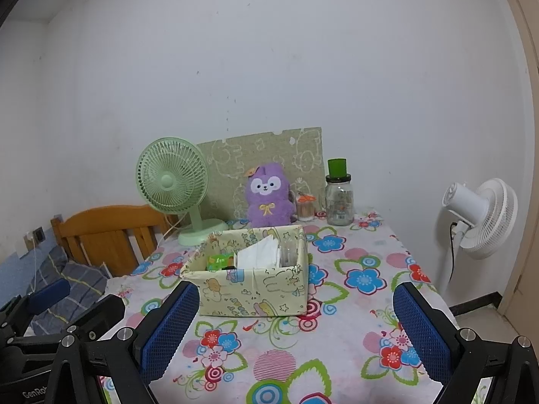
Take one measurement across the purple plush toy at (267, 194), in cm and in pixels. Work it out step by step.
Physical span ≈ 13.2 cm
Endpoints: (245, 197), (288, 193)
Span in pixels = √((288 - 245)² + (197 - 193)²) = 43 px
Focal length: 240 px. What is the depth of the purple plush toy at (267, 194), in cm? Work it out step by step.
Distance from the camera = focal length · physical span / span in pixels = 240 · 13.2 / 43 = 73.7 cm
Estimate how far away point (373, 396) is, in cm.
20.4
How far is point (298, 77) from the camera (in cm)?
65.1
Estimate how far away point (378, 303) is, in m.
0.36
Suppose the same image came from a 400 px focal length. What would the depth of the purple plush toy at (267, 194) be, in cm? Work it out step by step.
Distance from the camera = focal length · physical span / span in pixels = 400 · 13.2 / 43 = 122.8 cm
